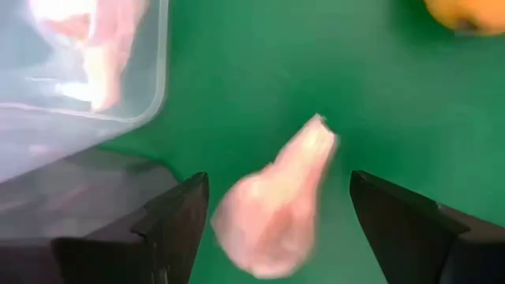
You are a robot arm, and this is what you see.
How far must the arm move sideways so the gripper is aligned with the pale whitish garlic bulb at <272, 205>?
left 0.3 centimeters

